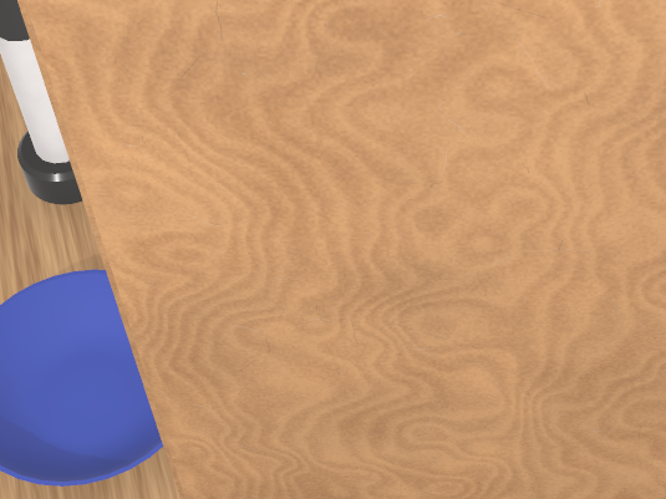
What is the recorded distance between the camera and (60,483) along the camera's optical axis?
2.316ft

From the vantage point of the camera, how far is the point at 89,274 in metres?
0.801

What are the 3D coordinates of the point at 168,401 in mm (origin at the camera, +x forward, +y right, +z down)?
(399, -56, 52)

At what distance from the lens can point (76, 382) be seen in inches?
31.06

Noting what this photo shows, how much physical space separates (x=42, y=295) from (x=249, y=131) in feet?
1.796

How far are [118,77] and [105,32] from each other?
1.4 centimetres

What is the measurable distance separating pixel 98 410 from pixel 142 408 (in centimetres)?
2.9

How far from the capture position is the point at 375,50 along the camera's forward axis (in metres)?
0.261

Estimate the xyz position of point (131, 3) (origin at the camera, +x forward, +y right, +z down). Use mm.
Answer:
(256, -44, -54)

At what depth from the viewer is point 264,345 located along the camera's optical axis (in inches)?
14.36

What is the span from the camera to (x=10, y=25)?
2.443ft

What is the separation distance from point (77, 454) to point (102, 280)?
0.400 feet

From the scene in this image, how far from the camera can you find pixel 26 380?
789mm

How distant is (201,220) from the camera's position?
0.316 meters

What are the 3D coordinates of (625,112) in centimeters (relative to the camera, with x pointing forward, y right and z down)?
(27.1, 6.6, -3.1)

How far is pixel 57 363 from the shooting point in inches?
31.43
